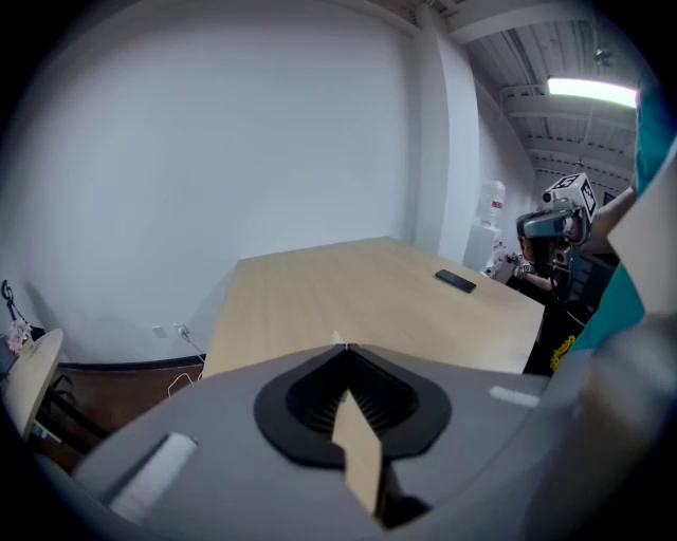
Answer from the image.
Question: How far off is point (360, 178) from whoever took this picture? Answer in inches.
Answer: 34.3 inches

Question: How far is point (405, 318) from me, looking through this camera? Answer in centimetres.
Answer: 38.5 centimetres

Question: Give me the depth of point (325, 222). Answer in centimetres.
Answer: 90.6 centimetres

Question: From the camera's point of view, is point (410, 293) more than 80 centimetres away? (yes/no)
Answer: no

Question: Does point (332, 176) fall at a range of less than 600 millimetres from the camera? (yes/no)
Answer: no

